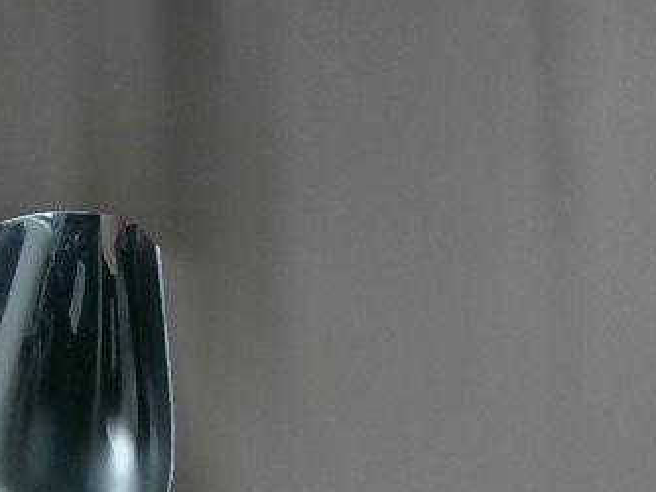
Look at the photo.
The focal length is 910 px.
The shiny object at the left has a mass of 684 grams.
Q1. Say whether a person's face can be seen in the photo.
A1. No, there is no face in view.

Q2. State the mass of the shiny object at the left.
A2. The shiny object at the left has a mass of 684 grams.

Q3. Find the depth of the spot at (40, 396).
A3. around 32.4 cm

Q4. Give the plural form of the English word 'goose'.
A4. Geese

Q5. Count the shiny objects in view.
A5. One

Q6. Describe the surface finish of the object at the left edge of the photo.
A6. It is smooth and mirror-like, with light and dark streaks of reflection.

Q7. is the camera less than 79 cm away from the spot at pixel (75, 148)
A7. yes

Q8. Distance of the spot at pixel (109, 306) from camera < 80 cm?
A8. yes

